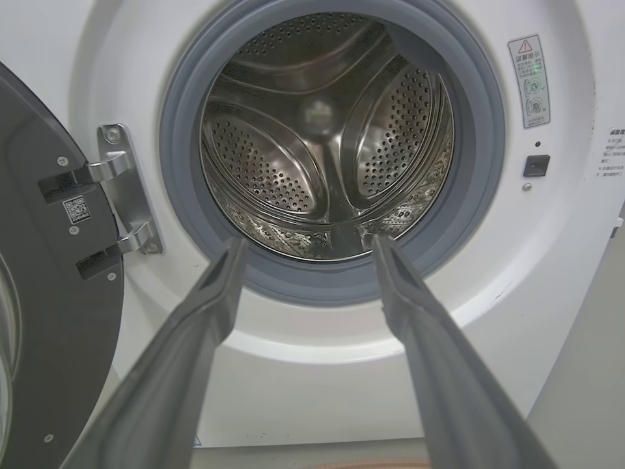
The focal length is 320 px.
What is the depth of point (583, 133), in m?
0.29
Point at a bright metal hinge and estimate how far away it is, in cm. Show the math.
Pixel: (114, 171)
Endpoints: (97, 136), (132, 251)
Span in pixels = √((132 − 97)² + (251 − 136)²) = 120 px
True span ≈ 11.7 cm
Distance from the camera = focal length × true span / span in pixels = 320 × 11.7 / 120 = 31.2 cm
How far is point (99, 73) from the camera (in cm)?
27.9
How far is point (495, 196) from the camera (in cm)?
34.5
